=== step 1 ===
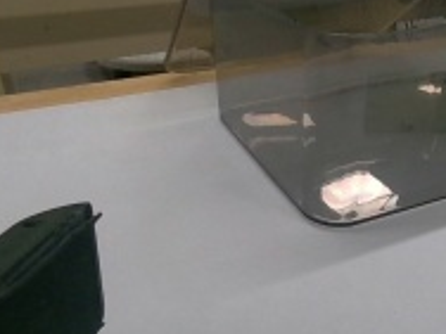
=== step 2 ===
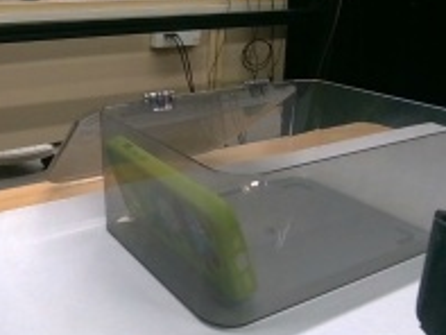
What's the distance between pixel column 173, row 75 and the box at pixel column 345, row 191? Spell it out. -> One hundred forty-one centimetres.
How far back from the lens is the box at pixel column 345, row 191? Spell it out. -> Thirty centimetres.
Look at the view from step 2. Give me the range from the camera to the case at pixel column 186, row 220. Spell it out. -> Twenty-eight centimetres.
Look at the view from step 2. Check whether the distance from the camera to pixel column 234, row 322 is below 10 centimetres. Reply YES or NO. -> NO.
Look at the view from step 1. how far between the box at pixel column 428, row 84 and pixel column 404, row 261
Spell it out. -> Eight centimetres.
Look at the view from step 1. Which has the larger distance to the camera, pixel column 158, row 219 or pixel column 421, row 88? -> Pixel column 158, row 219.
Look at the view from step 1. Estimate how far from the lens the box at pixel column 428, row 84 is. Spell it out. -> Twenty-three centimetres.
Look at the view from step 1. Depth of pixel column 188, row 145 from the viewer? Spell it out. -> Thirty-four centimetres.
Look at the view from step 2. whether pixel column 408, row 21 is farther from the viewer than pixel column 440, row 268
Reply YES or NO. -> YES.
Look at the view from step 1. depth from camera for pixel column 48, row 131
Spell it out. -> Thirty-seven centimetres.
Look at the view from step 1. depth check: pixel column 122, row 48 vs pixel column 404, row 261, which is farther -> Pixel column 122, row 48.
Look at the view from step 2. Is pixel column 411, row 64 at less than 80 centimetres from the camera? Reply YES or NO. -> NO.
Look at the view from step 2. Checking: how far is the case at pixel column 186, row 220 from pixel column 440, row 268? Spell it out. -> Nineteen centimetres.
